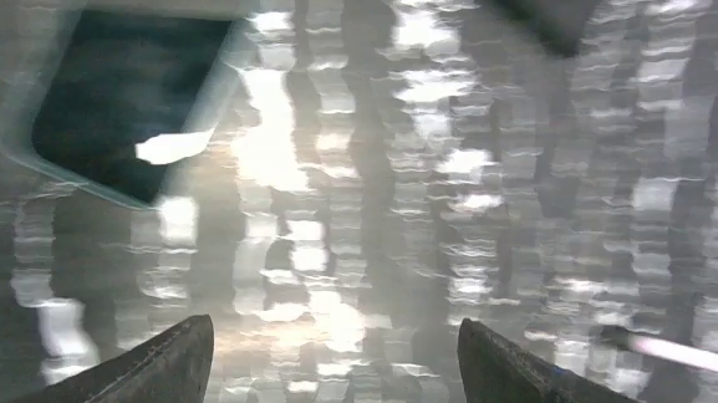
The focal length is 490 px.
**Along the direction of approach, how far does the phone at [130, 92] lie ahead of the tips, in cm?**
13 centimeters

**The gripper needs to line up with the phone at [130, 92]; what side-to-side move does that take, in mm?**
left by 97 millimeters

